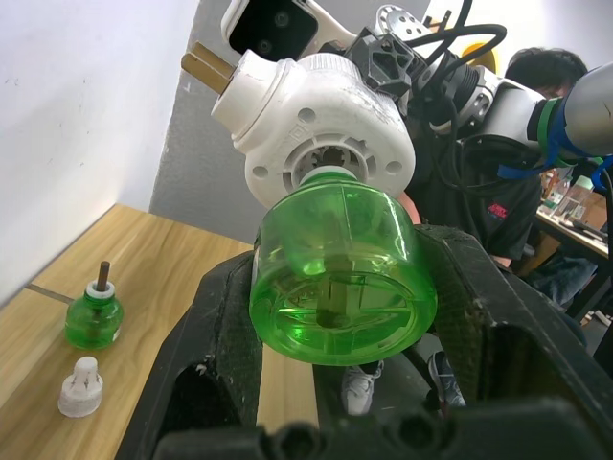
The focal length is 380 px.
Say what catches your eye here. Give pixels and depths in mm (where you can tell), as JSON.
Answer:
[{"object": "person", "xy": [536, 82]}, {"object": "white cap", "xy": [79, 385], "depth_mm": 270}]

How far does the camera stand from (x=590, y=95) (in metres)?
0.249

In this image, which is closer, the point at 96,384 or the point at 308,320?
the point at 308,320

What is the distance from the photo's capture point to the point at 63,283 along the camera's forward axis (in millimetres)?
379

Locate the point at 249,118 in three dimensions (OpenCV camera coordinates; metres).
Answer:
(-0.019, -0.036, 0.123)

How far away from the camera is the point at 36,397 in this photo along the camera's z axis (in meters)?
0.277

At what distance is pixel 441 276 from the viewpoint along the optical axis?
0.264 feet

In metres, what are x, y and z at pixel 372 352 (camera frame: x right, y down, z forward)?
(0.017, 0.032, 0.097)

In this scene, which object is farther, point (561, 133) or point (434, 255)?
point (561, 133)

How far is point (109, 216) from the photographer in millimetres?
520

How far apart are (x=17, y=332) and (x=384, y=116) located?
0.355 meters

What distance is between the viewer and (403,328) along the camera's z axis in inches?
3.55

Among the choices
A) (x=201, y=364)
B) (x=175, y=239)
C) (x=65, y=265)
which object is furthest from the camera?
(x=175, y=239)

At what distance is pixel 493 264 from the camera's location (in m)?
0.072

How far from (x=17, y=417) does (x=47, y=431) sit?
0.023m

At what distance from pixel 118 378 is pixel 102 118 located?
323 mm

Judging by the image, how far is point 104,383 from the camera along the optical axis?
0.310 m
